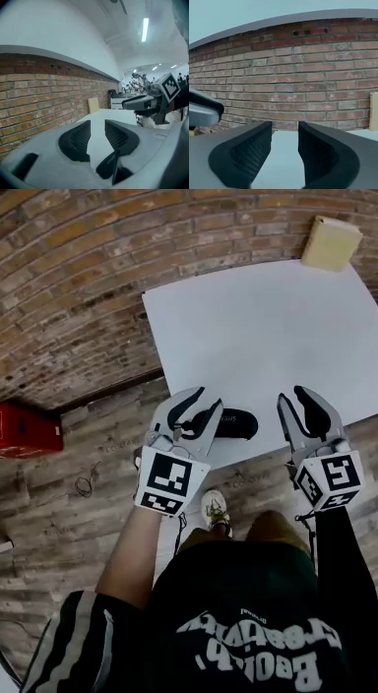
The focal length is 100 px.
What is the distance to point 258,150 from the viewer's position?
3.61 inches

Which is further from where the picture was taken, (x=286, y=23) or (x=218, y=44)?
(x=218, y=44)

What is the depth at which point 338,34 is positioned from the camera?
51.3cm

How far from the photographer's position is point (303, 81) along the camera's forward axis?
60.8 centimetres

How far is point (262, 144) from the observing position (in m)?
0.098

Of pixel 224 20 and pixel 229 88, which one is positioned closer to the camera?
pixel 224 20

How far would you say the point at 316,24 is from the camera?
535mm

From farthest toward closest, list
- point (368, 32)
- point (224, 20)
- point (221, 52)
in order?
point (221, 52)
point (224, 20)
point (368, 32)

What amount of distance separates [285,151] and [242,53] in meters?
0.686

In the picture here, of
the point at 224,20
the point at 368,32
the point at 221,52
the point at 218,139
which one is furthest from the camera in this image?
the point at 221,52

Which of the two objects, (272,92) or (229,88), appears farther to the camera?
(229,88)

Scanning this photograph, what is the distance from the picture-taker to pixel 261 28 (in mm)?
635

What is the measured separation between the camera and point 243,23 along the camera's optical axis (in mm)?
518

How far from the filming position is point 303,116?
0.634m

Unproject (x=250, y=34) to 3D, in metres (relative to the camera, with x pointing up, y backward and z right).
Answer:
(0.431, -0.665, -0.248)

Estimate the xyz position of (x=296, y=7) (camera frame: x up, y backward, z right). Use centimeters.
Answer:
(45.2, -42.7, 6.7)

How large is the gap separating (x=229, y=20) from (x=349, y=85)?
87.8 cm

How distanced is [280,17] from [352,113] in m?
0.695

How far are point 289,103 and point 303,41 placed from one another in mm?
396

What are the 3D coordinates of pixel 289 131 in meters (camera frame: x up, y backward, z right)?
(-0.237, -0.667, 0.036)

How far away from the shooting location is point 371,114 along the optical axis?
49.4 centimetres

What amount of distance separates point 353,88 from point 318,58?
269 mm

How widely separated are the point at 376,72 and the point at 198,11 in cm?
153.3
